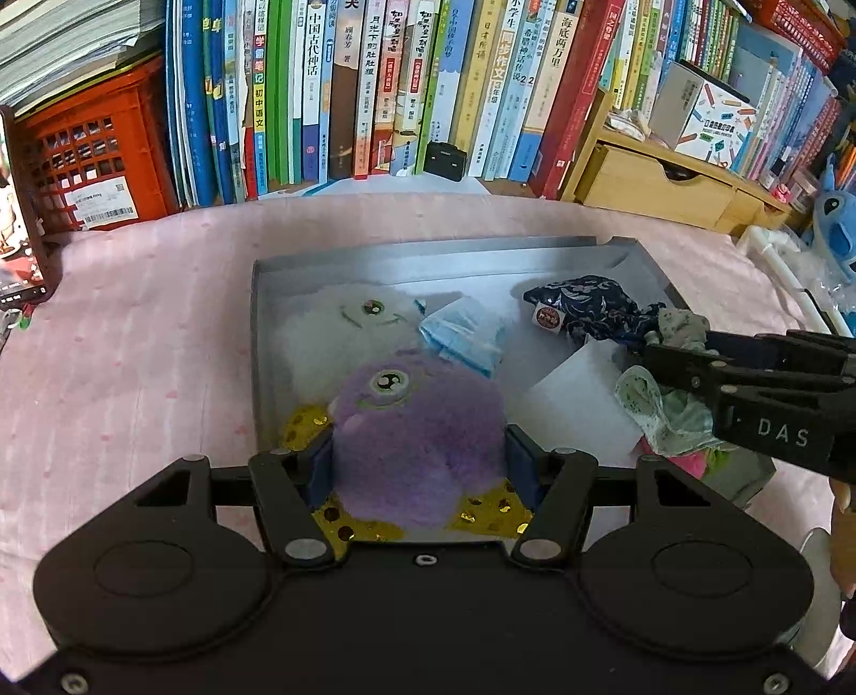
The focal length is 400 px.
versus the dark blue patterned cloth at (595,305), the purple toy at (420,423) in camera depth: closer
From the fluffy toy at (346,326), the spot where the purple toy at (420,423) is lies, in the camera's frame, 0.04 m to the right, 0.03 m down and 0.06 m back.
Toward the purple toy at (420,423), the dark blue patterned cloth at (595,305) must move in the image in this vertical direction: down.
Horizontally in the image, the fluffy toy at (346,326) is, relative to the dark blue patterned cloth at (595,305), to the left.
